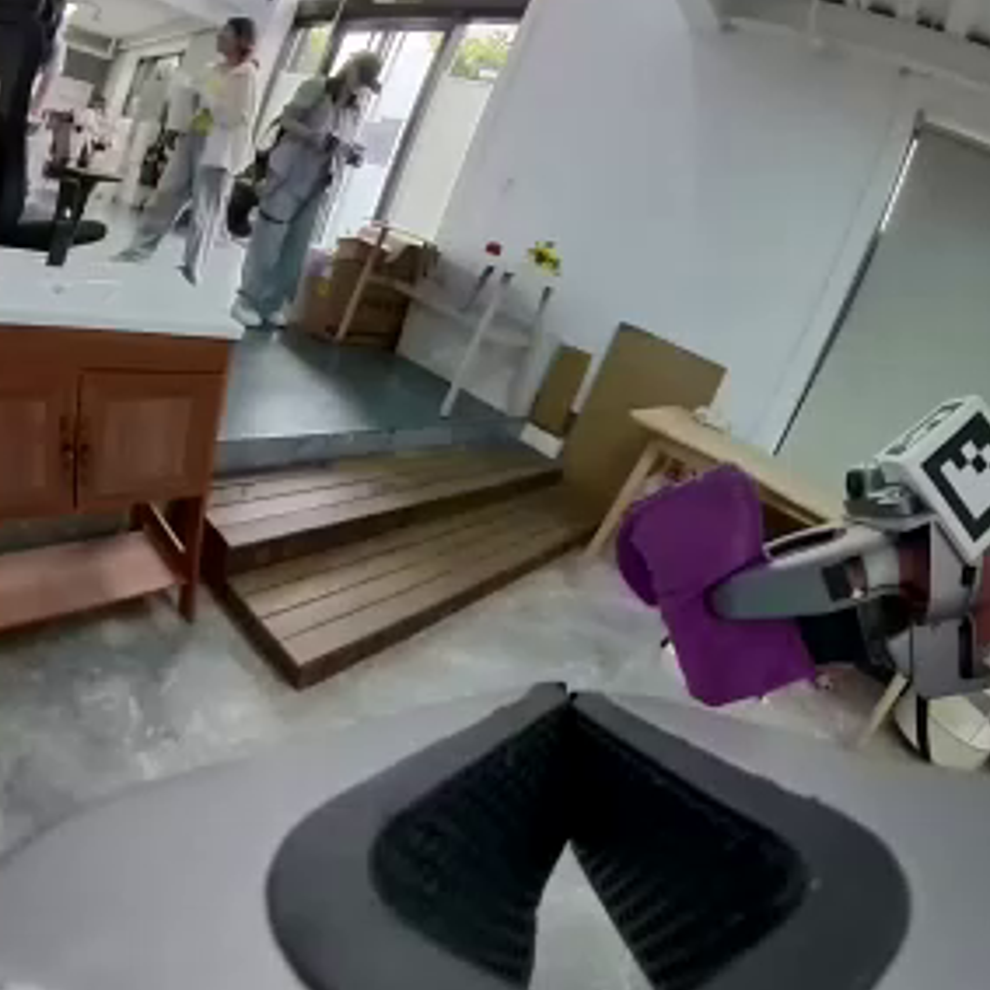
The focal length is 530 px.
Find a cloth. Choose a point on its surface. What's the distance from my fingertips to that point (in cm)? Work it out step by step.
Where the fingertips would meet: at (595, 680), depth ≈ 11.0 cm
Cloth: at (704, 582), depth ≈ 29.1 cm
Forward = object depth - fingertip depth = 29.1 - 11.0 = 18.1 cm
Right of the fingertips ≈ 7.5 cm
Down from the fingertips ≈ 2.9 cm
Total distance = √(forward² + right² + down²) = √(18.1² + 7.5² + 2.9²) = 19.8 cm
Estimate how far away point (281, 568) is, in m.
1.379
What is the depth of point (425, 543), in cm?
182.1
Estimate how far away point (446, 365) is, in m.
3.208
